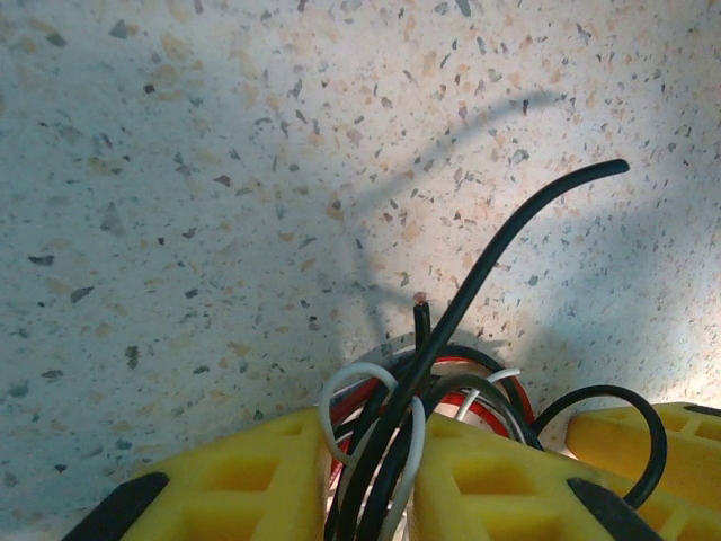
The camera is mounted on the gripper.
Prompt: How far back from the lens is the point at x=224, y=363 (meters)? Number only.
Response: 0.087

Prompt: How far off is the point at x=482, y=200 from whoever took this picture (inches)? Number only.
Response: 4.3

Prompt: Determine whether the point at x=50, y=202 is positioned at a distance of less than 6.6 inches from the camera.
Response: Yes.

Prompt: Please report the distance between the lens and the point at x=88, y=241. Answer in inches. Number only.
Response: 2.8

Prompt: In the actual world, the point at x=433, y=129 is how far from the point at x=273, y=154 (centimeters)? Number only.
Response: 3.7

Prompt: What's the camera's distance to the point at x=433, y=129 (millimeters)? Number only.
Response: 97

